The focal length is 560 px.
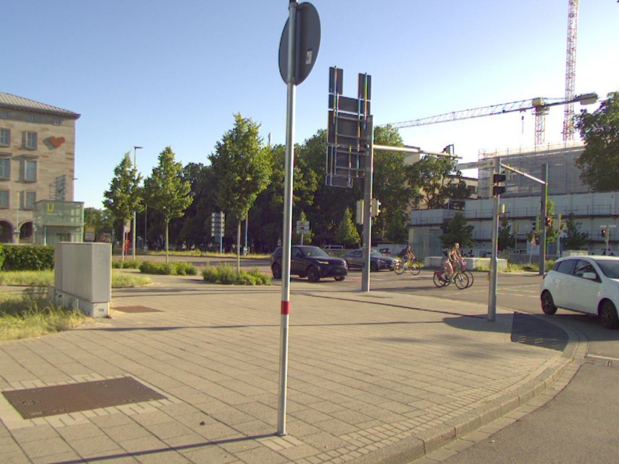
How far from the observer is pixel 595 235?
217 ft

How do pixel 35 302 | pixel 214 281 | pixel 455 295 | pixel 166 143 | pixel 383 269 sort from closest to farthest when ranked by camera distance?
pixel 35 302
pixel 455 295
pixel 214 281
pixel 166 143
pixel 383 269

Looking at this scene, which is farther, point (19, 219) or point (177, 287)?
point (19, 219)

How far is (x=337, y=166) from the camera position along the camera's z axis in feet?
67.2

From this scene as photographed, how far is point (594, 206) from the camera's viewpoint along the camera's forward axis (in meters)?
69.2

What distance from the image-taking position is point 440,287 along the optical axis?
22128 mm

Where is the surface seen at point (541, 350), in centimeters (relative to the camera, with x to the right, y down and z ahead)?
(350, 174, 896)

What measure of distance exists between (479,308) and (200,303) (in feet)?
23.1

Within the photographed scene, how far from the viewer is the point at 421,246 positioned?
75.1 metres

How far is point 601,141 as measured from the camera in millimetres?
78253

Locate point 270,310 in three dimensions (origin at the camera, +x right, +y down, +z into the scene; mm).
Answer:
(-876, 1668, 12289)

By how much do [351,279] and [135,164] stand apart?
15.7 m

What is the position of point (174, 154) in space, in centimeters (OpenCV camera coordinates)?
(-696, -383, 2835)

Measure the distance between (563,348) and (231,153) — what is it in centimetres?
1483

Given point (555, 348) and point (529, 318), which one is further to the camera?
point (529, 318)

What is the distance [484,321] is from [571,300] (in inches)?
124

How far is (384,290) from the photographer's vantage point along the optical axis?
2029 centimetres

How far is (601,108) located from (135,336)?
84001 millimetres

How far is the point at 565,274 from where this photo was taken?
14.3m

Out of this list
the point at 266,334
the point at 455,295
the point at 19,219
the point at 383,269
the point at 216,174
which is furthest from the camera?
the point at 19,219

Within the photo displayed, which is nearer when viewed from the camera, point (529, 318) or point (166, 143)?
point (529, 318)

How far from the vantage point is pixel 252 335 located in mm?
8480

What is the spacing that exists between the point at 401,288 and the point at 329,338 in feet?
42.0
